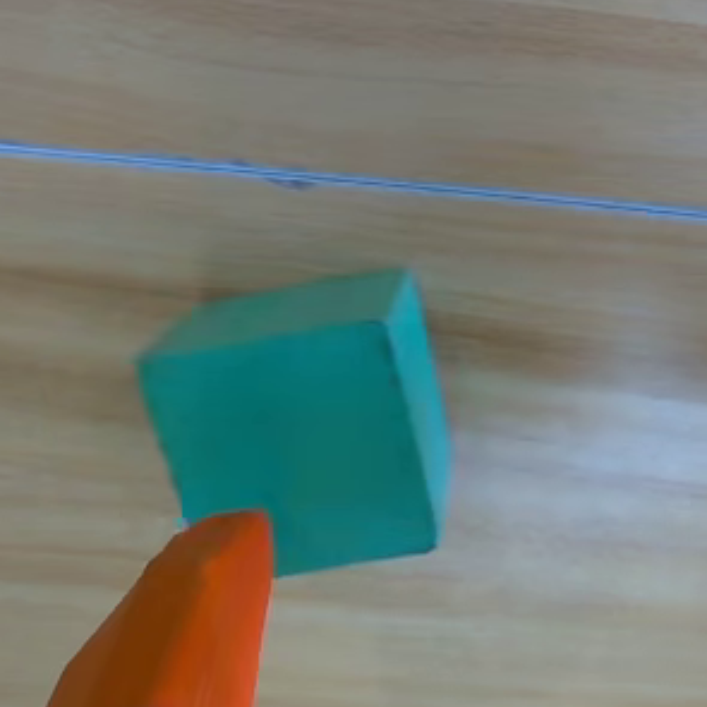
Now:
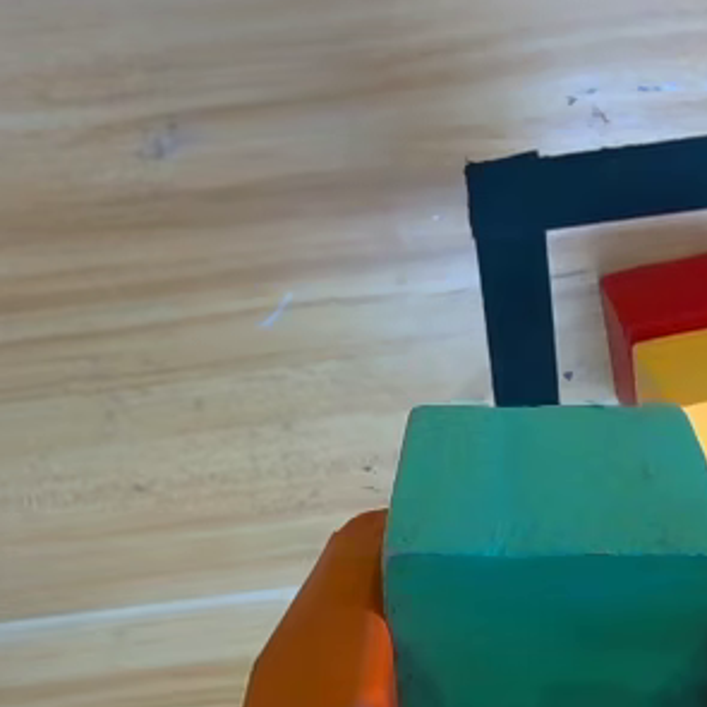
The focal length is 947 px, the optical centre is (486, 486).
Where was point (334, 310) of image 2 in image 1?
out of view
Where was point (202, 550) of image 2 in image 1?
out of view
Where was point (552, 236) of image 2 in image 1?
out of view
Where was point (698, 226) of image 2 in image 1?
out of view
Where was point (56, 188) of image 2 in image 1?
out of view
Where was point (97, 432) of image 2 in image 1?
out of view
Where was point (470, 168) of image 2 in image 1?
out of view
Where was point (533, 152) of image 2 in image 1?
out of view
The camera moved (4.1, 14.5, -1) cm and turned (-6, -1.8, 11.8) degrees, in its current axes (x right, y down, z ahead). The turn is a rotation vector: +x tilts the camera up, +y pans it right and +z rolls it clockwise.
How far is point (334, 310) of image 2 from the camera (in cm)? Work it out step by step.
Match in image 1: out of view, so can't triangulate
Estimated depth ~ 27.1 cm
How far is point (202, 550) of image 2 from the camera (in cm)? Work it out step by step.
Match in image 1: out of view, so can't triangulate
Estimated depth ~ 30.8 cm
